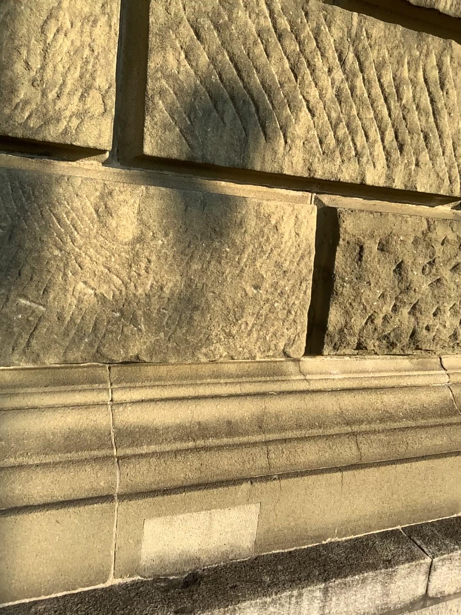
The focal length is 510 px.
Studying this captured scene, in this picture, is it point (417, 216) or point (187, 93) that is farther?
point (417, 216)

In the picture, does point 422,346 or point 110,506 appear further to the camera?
point 422,346

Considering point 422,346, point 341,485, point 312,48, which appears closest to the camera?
point 312,48

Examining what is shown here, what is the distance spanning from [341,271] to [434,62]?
0.67 m

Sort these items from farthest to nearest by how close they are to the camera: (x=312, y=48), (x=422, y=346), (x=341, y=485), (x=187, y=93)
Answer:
(x=422, y=346), (x=341, y=485), (x=312, y=48), (x=187, y=93)

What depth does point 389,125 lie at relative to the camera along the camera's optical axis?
4.76 ft

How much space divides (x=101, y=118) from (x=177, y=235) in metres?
0.32

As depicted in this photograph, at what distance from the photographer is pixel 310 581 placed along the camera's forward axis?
52.8 inches

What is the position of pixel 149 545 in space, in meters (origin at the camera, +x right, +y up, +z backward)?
(-0.20, -0.61, -1.28)

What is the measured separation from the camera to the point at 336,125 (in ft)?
4.55

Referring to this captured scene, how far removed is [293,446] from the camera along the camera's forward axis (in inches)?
56.1

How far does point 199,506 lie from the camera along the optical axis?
4.32 feet

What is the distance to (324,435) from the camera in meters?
1.49

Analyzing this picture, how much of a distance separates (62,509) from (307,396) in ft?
2.47

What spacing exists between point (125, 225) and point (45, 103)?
31cm

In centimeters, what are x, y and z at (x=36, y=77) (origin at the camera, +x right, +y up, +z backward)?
(-41, 48, -109)

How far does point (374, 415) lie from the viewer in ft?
5.25

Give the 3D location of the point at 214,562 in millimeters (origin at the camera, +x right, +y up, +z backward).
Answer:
(-42, -693, -1356)

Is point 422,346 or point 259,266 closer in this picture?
point 259,266

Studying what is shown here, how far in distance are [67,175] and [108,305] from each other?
0.32m

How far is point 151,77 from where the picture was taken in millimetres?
1179

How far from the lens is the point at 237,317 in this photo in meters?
1.39

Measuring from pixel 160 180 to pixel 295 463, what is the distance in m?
0.85
